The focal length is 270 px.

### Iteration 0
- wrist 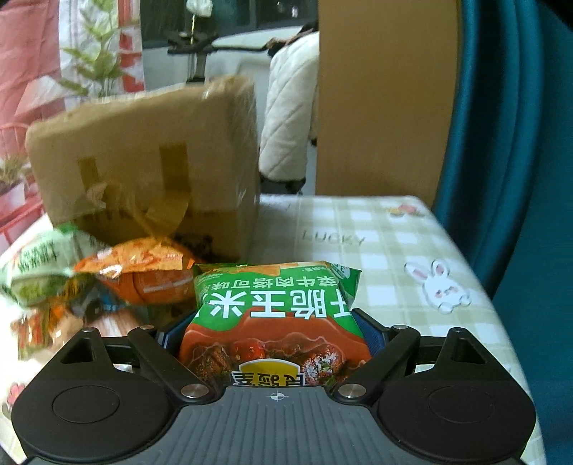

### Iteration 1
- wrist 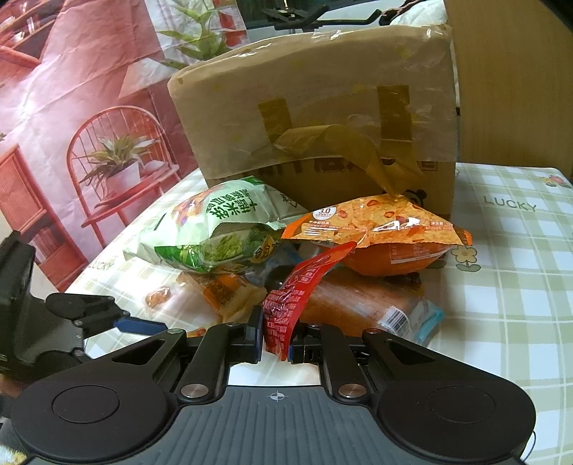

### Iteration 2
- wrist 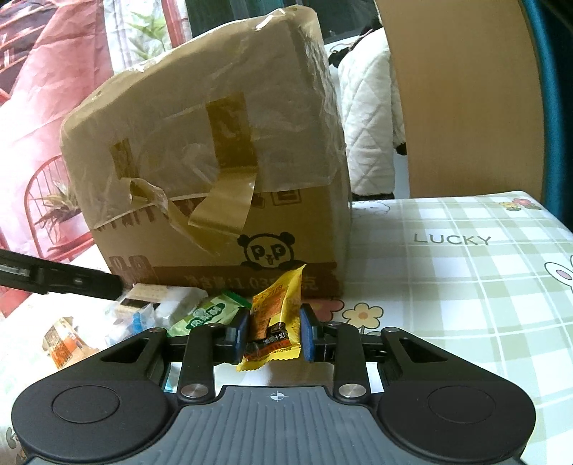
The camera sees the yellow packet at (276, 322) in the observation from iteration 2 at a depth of 12.8 centimetres.
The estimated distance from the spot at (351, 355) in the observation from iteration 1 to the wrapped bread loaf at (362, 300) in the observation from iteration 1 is 11.7 centimetres.
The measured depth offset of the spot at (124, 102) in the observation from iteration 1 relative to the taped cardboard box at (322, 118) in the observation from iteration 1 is 54.1 centimetres.
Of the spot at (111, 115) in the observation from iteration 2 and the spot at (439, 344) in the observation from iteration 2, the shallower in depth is the spot at (439, 344) in the observation from iteration 2.
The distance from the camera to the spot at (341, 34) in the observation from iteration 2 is 101.9 centimetres.
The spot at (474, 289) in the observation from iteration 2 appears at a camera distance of 17.7 centimetres.
